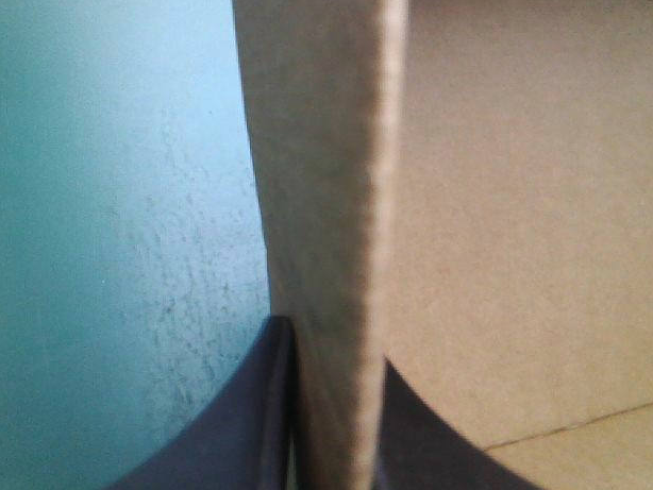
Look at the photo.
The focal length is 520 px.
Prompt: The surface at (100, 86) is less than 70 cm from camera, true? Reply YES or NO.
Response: YES

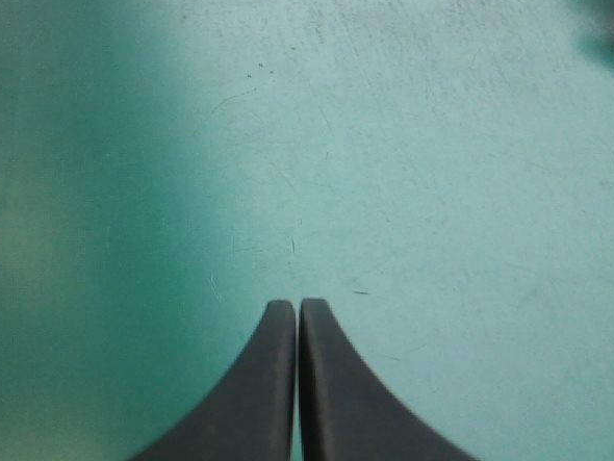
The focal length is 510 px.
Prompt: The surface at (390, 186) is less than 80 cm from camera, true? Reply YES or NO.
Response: YES

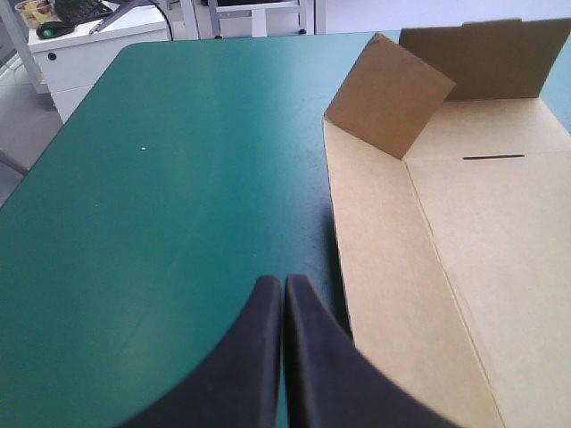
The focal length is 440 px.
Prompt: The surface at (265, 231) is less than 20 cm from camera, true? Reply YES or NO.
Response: NO

